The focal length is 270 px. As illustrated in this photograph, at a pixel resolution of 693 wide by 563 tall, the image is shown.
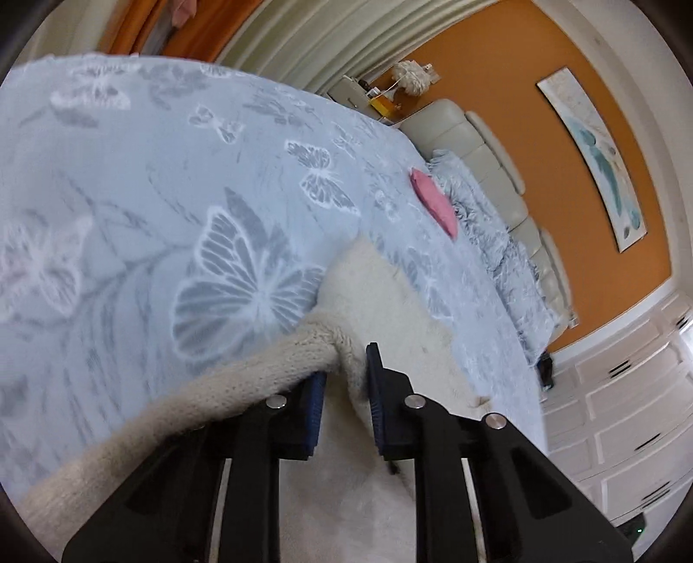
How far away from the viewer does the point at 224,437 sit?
6.4cm

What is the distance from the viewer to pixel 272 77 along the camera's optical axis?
3.370 feet

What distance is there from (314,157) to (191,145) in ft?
0.628

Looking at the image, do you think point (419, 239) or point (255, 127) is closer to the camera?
point (255, 127)

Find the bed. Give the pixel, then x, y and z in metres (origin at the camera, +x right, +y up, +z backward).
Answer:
[152,173], at (-0.136, 0.076, -0.140)

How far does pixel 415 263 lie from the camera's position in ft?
1.395

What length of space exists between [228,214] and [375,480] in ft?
0.734

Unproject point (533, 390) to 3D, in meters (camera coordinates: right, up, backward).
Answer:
(0.936, -0.542, -1.004)

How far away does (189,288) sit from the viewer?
135 mm

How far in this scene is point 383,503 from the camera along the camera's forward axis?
143mm

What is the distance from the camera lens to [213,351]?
0.428 ft

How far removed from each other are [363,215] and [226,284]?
24.8 cm

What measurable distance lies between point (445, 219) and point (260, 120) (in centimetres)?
63.5

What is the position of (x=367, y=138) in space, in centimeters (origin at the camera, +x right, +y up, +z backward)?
(5.9, 38.3, -63.7)

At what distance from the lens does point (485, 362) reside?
0.505 meters

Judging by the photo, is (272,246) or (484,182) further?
(484,182)

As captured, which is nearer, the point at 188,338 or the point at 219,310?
the point at 188,338

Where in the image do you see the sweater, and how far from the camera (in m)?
(381, 303), 0.268 m

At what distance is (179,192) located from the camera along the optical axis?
153mm
